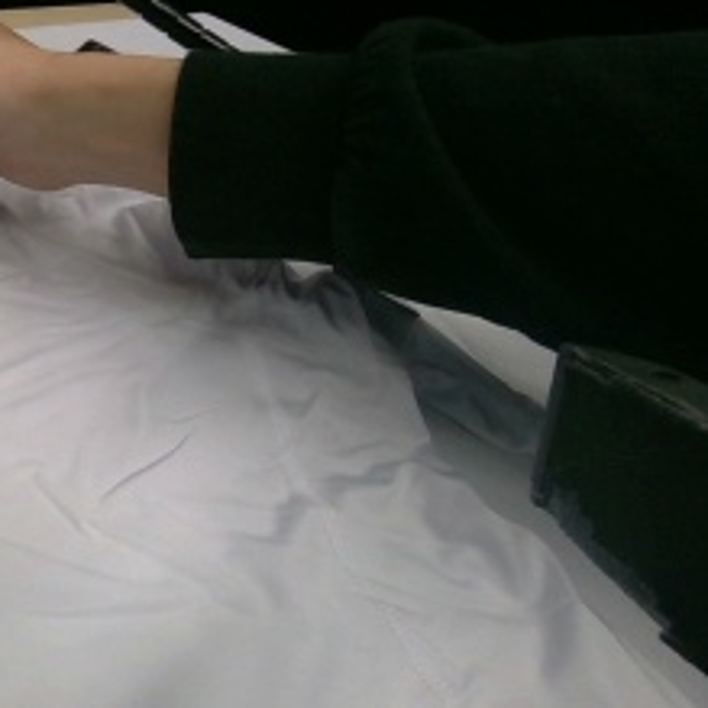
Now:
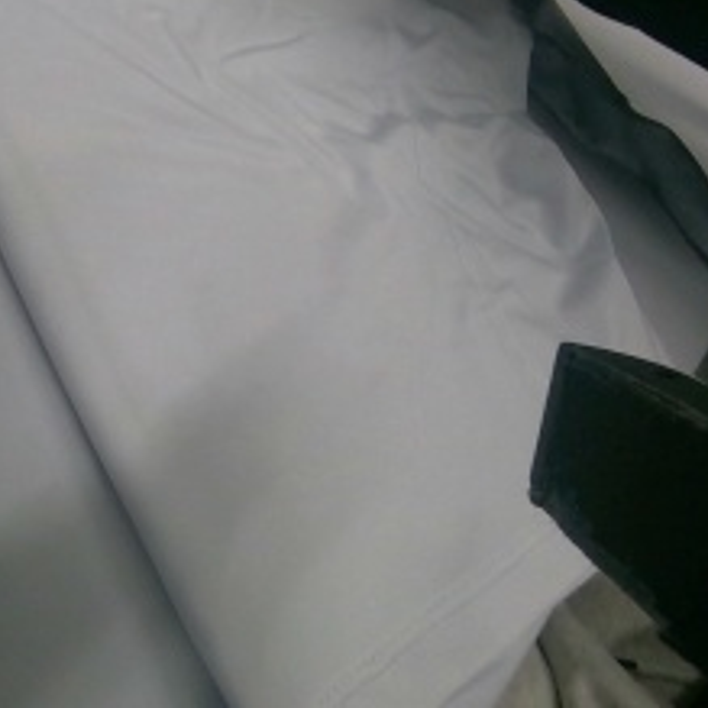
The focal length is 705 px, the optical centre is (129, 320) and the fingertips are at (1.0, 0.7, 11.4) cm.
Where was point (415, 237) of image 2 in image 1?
[352, 649]
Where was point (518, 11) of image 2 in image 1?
[386, 355]
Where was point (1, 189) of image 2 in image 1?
out of view
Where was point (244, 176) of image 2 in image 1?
[142, 642]
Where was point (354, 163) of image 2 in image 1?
[263, 576]
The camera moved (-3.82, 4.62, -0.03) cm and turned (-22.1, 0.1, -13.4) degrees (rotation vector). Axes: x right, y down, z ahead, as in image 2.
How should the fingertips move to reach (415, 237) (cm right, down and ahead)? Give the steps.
In image 1: (352, 649)
Lens distortion: small
Corrected for the turn = (352, 649) rotated by (22.1, -0.1, 13.4) degrees = (284, 395)
Disparity in y = 395 - 237 = 158 px
Pixels from centre = 395 - 320 = 75 px
Depth = (focal length * move down - pixels from centre * move ahead) / disparity = (705 * 4.62 - 75 * (-0.03)) / 158 = (3257.1 - (-2.25)) / 158 = 3259.35 / 158 = 20.6 cm
Right of the camera = (x - centre x) * depth / focal length = (415 - 129) * 20.6 / 705 = 8.4 cm
Down from the camera = (y - centre y) * depth / focal length = (237 - 320) * 20.6 / 705 = -2.4 cm
From the fingertips = (right, down, depth) - fingertips = (8.4, -2.4, 20.6) - (1.0, 0.7, 11.4) = (7.4, -3.1, 9.2) cm
If I closed now, would that point be between the fingertips? no
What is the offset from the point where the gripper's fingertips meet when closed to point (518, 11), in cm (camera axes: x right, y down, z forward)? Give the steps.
In image 1: (386, 355)
Lens distortion: small
Corrected for the turn = (386, 355) rotated by (22.1, -0.1, 13.4) degrees = (412, 140)
Disparity in y = 140 - 11 = 129 px
Pixels from centre = 140 - 320 = -180 px
Depth = (focal length * move down - pixels from centre * move ahead) / disparity = (705 * 4.62 - (-180) * (-0.03)) / 129 = (3257.1 - 5.4) / 129 = 3251.7 / 129 = 25.2 cm
Right of the camera ≈ 14.1 cm
Down from the camera ≈ -11.2 cm
From the fingertips = (right, down, depth) - fingertips = (14.1, -11.2, 25.2) - (1.0, 0.7, 11.4) = (13.1, -11.9, 13.8) cm
If I closed now, would that point be between the fingertips? no
